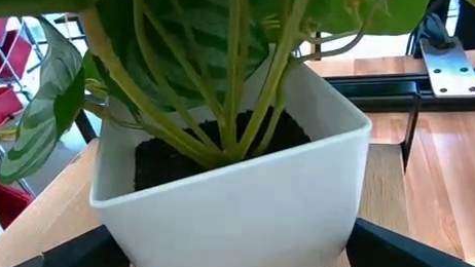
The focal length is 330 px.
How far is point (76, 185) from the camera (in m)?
0.21
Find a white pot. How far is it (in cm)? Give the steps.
Position in the image: (232, 233)
Edges: (109, 229), (366, 156)
Span in the image = √((366 − 109)² + (229 − 156)²) = 267 px
True span ≈ 6.4 cm
Depth = focal length × true span ÷ span in the image = 330 × 6.4 ÷ 267 = 7.9 cm
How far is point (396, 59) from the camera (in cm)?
53.9
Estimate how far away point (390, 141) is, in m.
0.40
